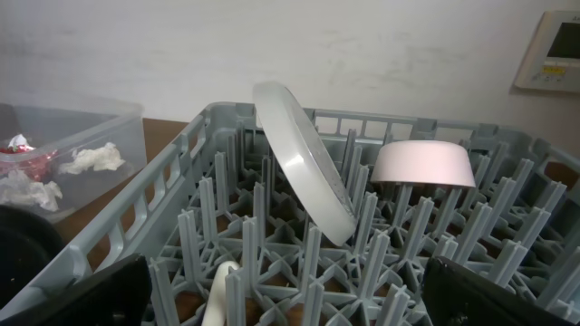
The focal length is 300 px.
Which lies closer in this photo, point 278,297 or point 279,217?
point 278,297

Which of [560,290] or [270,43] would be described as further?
[270,43]

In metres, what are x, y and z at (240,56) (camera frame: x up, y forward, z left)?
(0.208, 0.576, 0.092)

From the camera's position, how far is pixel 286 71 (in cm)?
57.9

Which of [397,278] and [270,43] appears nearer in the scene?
[397,278]

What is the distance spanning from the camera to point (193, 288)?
271 millimetres

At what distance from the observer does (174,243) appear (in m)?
0.321

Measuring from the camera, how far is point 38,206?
334mm

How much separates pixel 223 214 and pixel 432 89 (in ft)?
1.510

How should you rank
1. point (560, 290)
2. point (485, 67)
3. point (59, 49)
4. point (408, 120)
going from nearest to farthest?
point (560, 290)
point (408, 120)
point (485, 67)
point (59, 49)

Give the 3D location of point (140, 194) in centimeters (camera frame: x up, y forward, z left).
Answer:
(-2.8, 26.3, 13.2)

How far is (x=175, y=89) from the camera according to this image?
0.621 m

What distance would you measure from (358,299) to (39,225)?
0.352 m

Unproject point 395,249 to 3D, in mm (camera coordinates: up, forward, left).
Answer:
(-96, 325, -120)

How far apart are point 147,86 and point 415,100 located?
0.556m

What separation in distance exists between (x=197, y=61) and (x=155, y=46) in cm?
8.7

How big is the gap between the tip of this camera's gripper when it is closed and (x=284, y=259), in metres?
0.210

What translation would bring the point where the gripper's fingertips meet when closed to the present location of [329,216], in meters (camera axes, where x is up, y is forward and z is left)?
(-0.008, 0.140, -0.034)

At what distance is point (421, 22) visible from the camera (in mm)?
515

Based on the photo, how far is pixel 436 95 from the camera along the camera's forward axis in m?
0.569

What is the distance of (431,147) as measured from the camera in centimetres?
32.5

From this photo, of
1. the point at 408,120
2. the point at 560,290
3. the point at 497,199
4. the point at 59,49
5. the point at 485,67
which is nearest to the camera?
the point at 560,290

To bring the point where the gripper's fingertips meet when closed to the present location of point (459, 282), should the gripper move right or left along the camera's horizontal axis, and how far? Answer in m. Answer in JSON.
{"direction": "right", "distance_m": 0.046}

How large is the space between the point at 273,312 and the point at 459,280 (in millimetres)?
203

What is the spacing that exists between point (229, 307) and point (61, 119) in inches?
19.25

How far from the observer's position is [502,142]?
0.471 metres

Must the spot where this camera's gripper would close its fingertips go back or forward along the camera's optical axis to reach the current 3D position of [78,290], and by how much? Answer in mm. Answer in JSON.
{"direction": "back", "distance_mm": 29}
